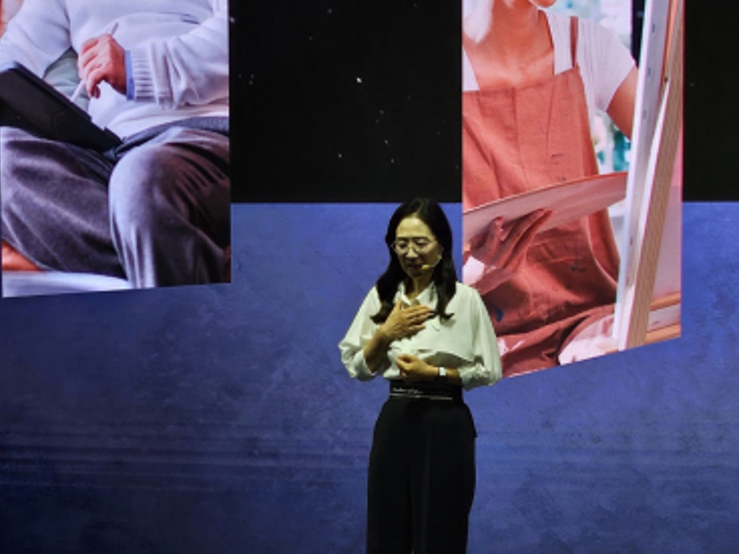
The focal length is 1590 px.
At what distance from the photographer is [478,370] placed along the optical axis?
476cm

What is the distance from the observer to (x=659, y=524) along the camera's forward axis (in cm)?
638

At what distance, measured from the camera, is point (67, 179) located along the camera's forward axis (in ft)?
22.5

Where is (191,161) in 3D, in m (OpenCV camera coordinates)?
(-0.74, -0.48, 6.74)

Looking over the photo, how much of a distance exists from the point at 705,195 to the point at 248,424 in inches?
85.4

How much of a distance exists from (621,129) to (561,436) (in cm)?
127

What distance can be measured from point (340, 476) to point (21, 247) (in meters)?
1.69

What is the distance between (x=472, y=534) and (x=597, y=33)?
83.6 inches

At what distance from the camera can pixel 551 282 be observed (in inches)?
252

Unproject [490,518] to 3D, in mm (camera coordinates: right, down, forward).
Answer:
(506, 1008, 6578)

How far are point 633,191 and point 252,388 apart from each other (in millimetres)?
1839

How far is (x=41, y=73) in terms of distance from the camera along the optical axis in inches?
271

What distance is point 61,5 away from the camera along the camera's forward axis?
6.85 m

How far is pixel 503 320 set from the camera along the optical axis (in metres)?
6.45

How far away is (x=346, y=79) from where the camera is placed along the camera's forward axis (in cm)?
668

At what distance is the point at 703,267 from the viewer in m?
6.29

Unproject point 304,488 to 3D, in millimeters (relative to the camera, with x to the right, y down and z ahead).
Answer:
(-280, 907, 6799)

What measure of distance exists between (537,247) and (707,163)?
0.75m
